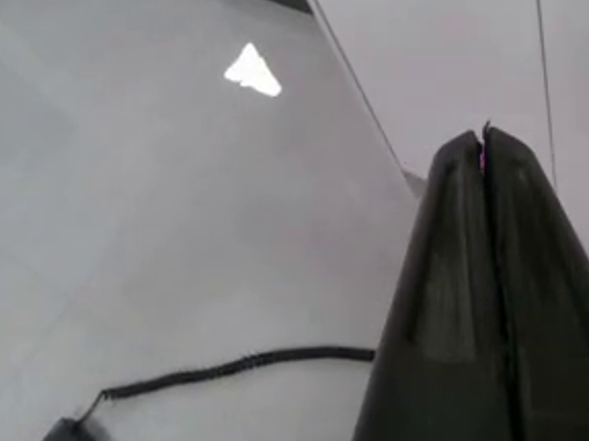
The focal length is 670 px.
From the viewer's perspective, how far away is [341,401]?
3.551ft

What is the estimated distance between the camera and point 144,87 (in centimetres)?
137.2

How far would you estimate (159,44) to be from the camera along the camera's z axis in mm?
1401

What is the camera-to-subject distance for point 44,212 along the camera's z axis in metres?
1.350

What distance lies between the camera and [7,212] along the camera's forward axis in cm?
138.2

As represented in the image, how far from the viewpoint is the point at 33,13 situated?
1569mm

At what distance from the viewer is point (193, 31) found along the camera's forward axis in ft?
4.534

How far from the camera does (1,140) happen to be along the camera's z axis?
145.8 cm

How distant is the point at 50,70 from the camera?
4.865 feet

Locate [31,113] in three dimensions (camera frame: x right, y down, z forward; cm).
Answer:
(-51.1, -21.7, 145.6)
